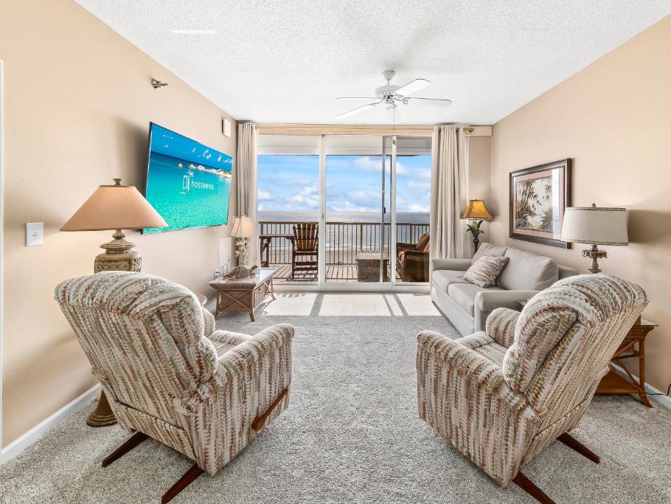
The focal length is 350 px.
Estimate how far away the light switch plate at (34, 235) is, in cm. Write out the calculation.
Opposite edges: (34, 222), (34, 246)
Physical size ≈ 12.8 cm
Apparent size = 246 − 222 = 24 px
Distance from the camera = focal length × physical size / apparent size = 350 × 12.8 / 24 = 186.7 cm
